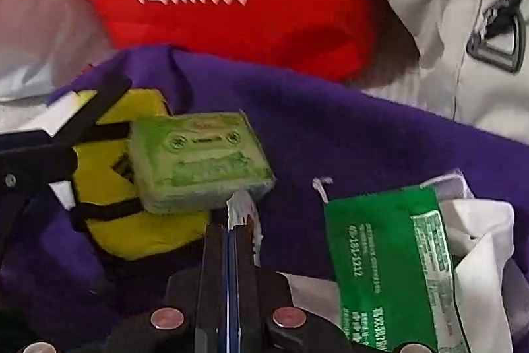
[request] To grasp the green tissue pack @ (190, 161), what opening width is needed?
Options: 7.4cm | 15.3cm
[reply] 7.4cm
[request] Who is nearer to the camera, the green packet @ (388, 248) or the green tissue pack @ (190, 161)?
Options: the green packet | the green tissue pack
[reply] the green packet
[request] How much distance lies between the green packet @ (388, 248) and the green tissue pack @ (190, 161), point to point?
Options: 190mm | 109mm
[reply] 109mm
